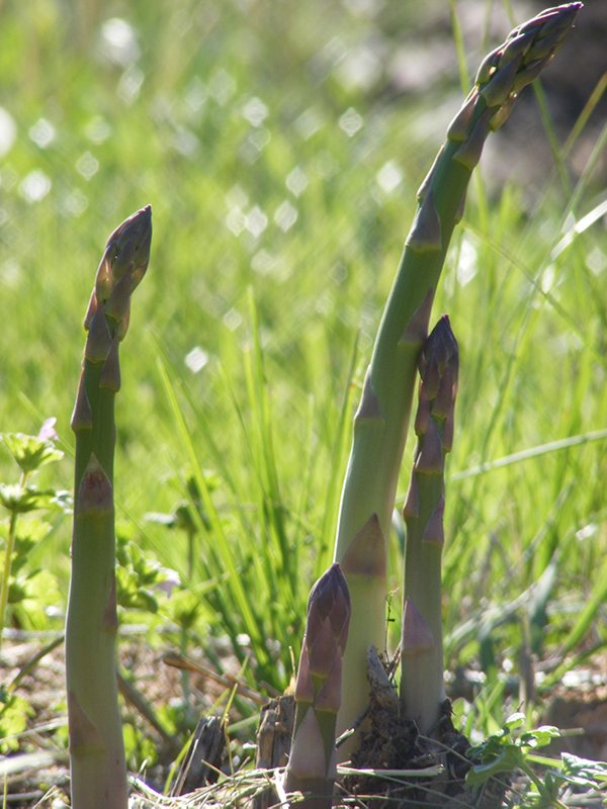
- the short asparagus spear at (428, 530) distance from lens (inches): 15.2
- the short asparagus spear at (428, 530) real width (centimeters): 1.2
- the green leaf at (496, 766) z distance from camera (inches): 14.0
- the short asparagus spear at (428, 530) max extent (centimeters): 13.1
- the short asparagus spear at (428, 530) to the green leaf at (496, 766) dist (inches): 2.9
